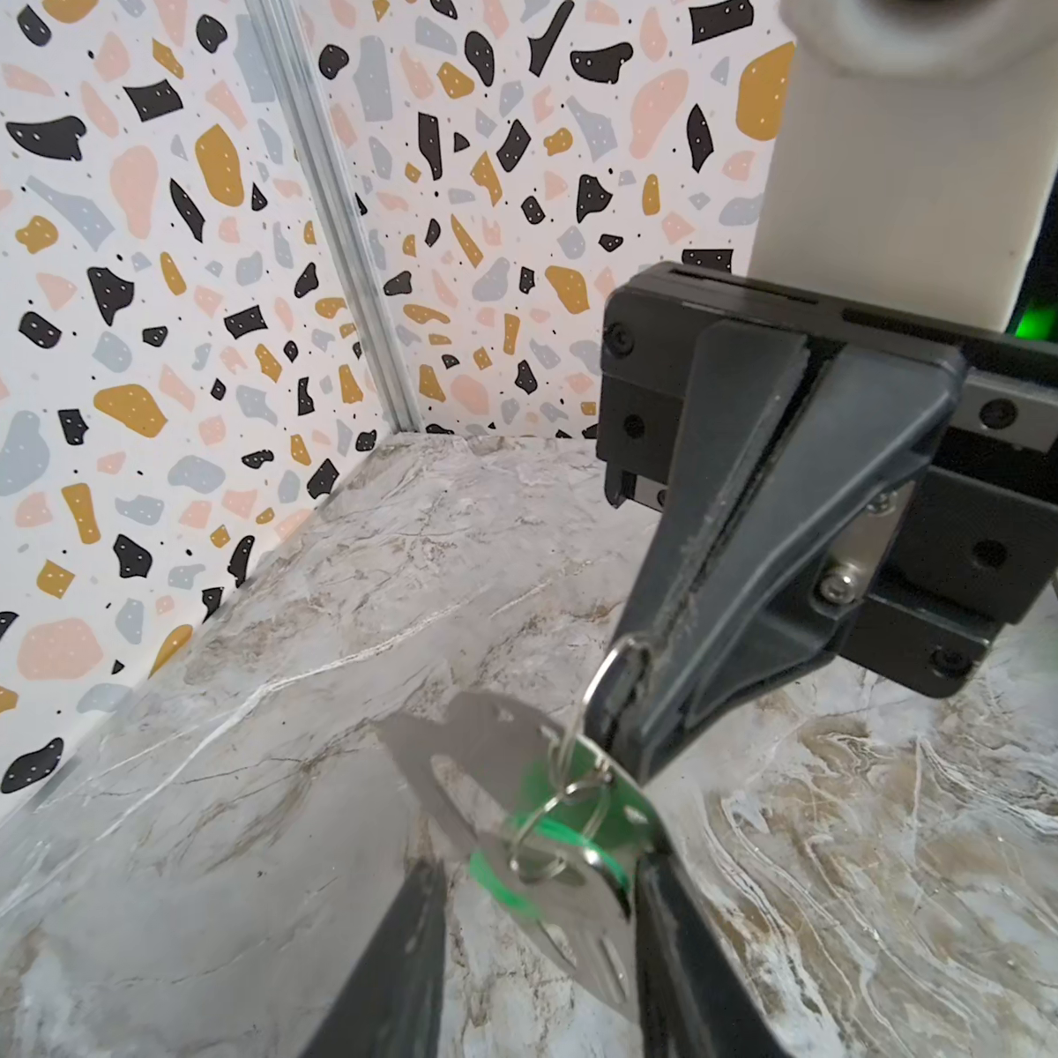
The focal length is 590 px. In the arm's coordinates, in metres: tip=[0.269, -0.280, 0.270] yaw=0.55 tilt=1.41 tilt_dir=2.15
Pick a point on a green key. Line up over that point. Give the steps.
Green key: at (584, 806)
Spot straight below the gripper: below the image
Error right in the image ≈ 0.011 m
Error up in the image ≈ 0.004 m
Image right, in the arm's axes = (cos(yaw), sin(yaw)) = (cos(0.55), sin(0.55)) = (0.853, 0.523)
Image up, in the arm's axes = (-sin(yaw), cos(yaw)) = (-0.523, 0.853)
Move = error right × image right + error up × image up = 0.011 × (0.853, 0.523) + 0.004 × (-0.523, 0.853) = (0.007, 0.009) m
Target = tip + move = (0.269, -0.280) + (0.007, 0.009) = (0.276, -0.271) m
Length of the move = √(0.007² + 0.009²) = 0.011 m
Lined up before the move (within 0.02 m)? 0.011 < 0.02, so yes
